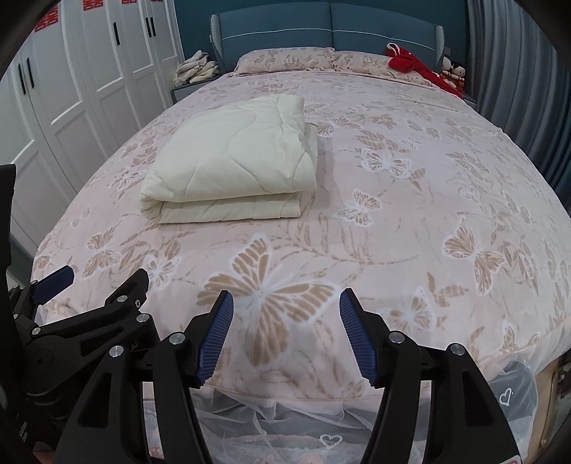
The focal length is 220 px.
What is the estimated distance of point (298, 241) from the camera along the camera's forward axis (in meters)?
0.284

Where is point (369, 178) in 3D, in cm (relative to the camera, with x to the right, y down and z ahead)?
(14.6, -10.9, 36.1)

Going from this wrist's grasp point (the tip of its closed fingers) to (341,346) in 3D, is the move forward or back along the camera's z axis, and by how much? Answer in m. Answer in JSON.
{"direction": "forward", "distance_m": 0.070}

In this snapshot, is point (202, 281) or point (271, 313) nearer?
point (271, 313)

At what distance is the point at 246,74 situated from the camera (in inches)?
45.94

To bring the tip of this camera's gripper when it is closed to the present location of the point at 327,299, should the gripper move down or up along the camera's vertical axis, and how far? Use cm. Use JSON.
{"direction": "down", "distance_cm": 2.8}

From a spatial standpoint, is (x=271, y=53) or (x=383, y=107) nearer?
(x=383, y=107)

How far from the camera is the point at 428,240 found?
0.269m

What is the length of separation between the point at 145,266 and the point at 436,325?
386 mm

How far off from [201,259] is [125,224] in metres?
0.205

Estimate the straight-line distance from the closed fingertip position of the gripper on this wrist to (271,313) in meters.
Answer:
0.106

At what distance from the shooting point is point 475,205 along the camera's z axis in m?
0.307

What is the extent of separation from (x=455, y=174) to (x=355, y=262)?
13.97 inches

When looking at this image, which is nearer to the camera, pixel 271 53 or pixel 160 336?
pixel 160 336

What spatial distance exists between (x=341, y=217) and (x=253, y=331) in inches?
7.59

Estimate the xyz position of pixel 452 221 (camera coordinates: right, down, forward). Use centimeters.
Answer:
(27.0, -3.1, 28.6)

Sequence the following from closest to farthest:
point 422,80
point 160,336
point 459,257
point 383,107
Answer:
point 160,336, point 459,257, point 383,107, point 422,80

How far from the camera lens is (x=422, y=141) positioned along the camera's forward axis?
46.1 cm

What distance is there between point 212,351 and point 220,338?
0.045 ft

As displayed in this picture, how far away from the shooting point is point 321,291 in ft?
0.779

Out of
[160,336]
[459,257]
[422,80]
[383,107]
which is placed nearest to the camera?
[160,336]

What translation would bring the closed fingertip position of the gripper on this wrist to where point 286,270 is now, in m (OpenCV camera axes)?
(-0.001, -0.002, 0.128)

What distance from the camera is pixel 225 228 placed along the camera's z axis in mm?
308

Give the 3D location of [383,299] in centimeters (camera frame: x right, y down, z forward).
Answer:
(10.9, 6.6, 22.5)

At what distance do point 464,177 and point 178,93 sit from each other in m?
2.137

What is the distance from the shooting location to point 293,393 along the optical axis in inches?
7.10

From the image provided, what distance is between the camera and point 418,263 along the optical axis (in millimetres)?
247
